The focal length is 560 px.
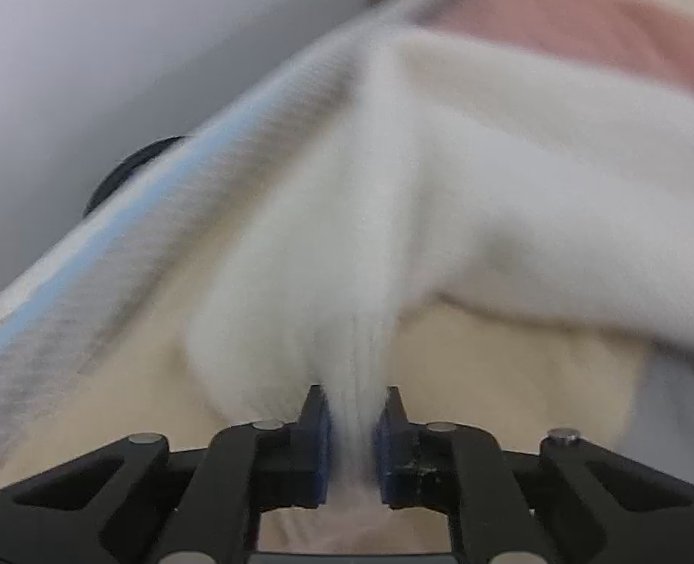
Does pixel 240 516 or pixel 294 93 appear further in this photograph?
pixel 294 93

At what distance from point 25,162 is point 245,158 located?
600 millimetres

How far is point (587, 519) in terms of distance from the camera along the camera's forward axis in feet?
0.230

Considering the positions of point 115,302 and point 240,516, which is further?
point 115,302

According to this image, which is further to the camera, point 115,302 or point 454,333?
point 115,302

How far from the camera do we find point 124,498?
2.92 inches

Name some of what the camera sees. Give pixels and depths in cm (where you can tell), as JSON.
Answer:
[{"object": "patchwork bedcover", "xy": [581, 17], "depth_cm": 29.2}, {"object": "sleeve", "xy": [356, 264]}]

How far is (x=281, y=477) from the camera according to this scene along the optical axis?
0.314 feet

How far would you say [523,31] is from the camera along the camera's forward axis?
28.8 centimetres

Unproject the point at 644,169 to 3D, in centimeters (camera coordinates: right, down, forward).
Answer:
(11.9, -4.4, 19.8)

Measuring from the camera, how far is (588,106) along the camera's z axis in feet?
0.689

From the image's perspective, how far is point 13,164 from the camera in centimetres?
67.5

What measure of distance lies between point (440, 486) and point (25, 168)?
0.790 meters

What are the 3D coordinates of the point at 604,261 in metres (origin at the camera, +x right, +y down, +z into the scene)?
(0.090, -0.007, 0.180)

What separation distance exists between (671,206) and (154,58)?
2.556 ft

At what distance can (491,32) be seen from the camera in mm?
293

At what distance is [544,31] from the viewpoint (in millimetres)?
286
